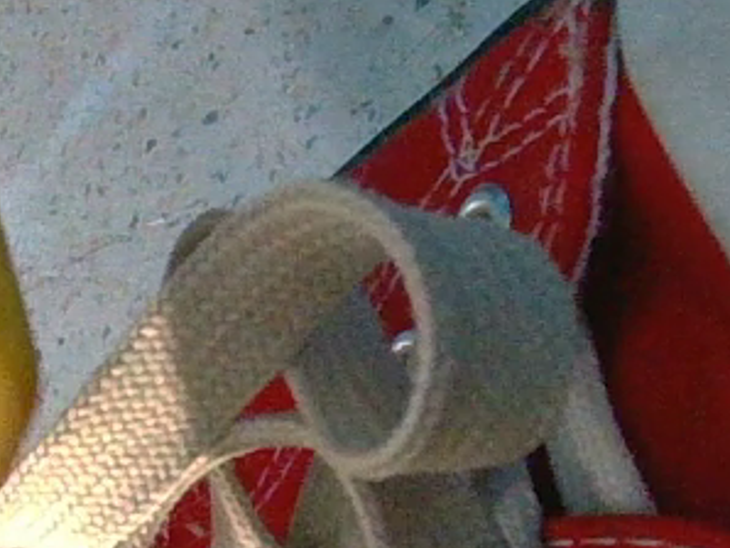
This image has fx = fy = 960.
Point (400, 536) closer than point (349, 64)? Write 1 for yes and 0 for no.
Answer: 1
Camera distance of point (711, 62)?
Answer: I'd say 73 millimetres.
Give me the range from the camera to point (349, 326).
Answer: Roughly 71 millimetres.
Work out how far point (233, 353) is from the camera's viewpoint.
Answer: Somewhere near 66 millimetres.
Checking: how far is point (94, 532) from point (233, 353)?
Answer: That's roughly 19 millimetres.
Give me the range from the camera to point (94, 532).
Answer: The depth is 70 millimetres.
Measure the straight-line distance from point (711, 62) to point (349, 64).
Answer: 93 millimetres
